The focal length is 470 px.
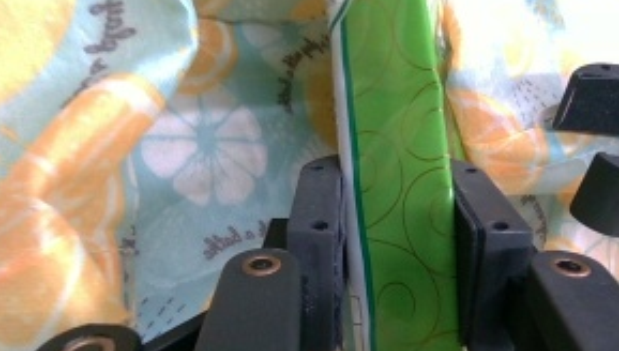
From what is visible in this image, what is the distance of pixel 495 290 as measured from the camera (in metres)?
0.077

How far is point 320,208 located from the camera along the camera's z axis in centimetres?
9.0

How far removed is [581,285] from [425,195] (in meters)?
0.031

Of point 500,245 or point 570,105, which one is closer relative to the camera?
point 500,245

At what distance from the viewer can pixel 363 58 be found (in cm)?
9.7

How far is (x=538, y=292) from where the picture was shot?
0.219 feet

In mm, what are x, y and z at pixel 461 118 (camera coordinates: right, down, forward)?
(54, -20, 162)

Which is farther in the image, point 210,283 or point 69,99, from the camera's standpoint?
point 210,283

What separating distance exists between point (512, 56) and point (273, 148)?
0.301 feet

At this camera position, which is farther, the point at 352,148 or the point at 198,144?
the point at 198,144

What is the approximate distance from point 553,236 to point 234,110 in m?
0.130

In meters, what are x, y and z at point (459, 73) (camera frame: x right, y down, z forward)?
(0.052, -0.035, 0.157)

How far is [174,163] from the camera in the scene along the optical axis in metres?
0.140

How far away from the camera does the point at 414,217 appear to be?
0.087 metres

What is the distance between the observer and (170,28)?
0.276 ft

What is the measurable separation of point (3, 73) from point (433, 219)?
78mm

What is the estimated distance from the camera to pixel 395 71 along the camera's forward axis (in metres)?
0.093

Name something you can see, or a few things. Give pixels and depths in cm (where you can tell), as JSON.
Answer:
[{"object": "fruit-print bag", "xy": [65, 123]}, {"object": "green snack packet", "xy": [401, 230], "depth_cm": 8.8}]
